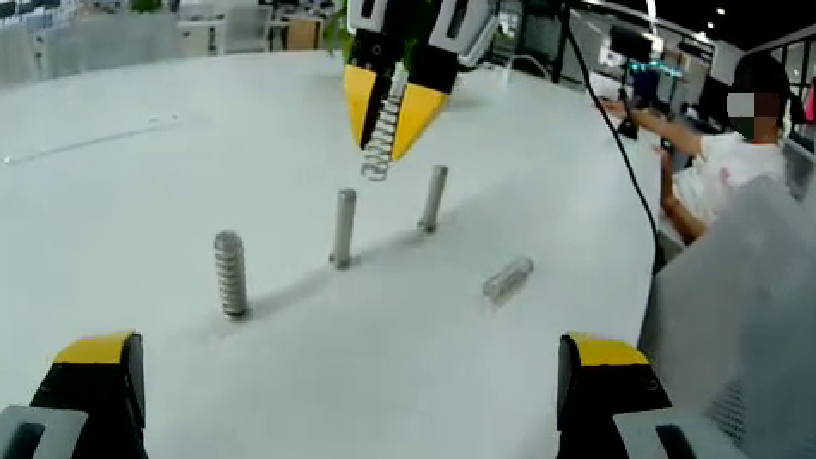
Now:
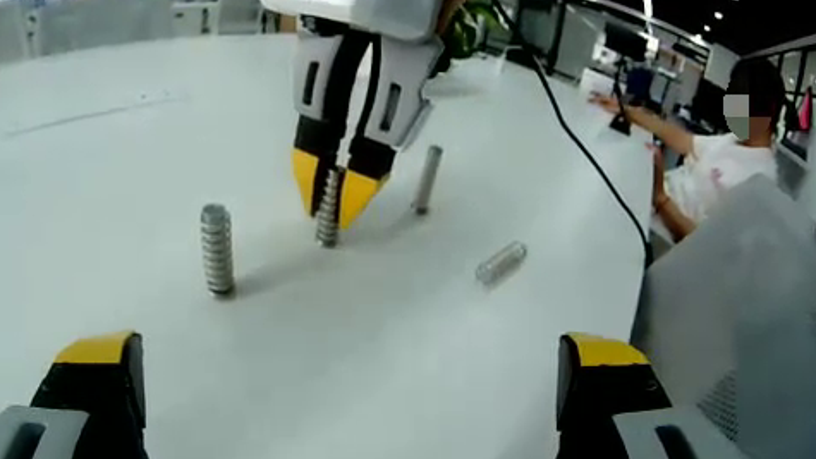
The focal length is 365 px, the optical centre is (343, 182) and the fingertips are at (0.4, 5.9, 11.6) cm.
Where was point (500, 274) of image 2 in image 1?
[507, 289]
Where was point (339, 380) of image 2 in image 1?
[348, 398]
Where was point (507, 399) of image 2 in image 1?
[511, 413]
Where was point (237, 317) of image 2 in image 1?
[250, 338]
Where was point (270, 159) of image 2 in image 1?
[282, 183]
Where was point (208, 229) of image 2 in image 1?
[222, 255]
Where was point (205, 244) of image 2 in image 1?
[219, 270]
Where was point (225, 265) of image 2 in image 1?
[239, 289]
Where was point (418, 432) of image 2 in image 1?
[423, 447]
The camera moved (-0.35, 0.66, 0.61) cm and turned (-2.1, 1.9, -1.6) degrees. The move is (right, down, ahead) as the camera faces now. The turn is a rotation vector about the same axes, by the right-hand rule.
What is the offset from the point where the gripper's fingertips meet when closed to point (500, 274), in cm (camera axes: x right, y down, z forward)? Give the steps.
Match in image 1: (507, 289)
Lens distortion: too large to triangulate
Estimated depth ≈ 23.9 cm
Right of the camera ≈ 11.3 cm
Down from the camera ≈ 6.6 cm
Offset = (right, down, depth) - fingertips = (11.3, 6.6, 23.9) - (0.4, 5.9, 11.6) = (10.9, 0.7, 12.3) cm
Between the fingers? no
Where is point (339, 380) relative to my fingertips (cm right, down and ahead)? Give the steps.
Match in image 1: (348, 398)
Lens distortion: too large to triangulate
Estimated depth ≈ 15.8 cm
Right of the camera ≈ -0.2 cm
Down from the camera ≈ 9.6 cm
Offset = (right, down, depth) - fingertips = (-0.2, 9.6, 15.8) - (0.4, 5.9, 11.6) = (-0.6, 3.7, 4.2) cm
Between the fingers? no
